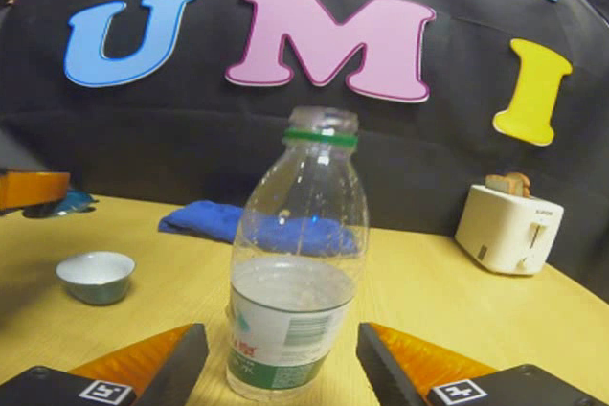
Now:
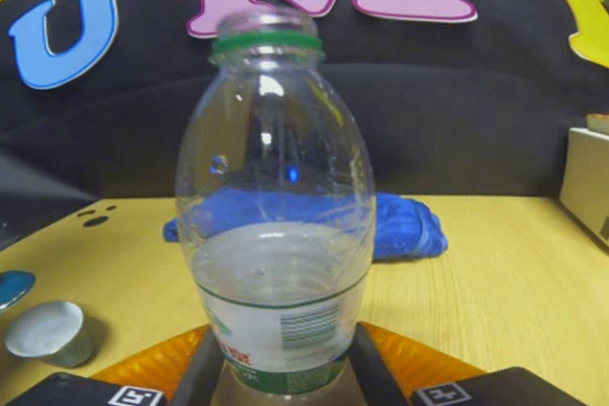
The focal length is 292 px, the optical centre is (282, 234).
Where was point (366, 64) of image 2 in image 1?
hidden
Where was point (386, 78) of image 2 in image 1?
hidden
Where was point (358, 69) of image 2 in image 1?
hidden
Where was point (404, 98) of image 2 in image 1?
hidden
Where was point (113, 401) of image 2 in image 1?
on the gripper
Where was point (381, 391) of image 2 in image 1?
on the gripper
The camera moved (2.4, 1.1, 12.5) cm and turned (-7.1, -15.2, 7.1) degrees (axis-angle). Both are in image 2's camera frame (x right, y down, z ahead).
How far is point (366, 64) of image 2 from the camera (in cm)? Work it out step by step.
In image 1: hidden, so can't triangulate
Estimated depth ≈ 34.5 cm
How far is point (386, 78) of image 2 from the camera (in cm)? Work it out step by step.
In image 1: hidden, so can't triangulate
Estimated depth ≈ 35.6 cm
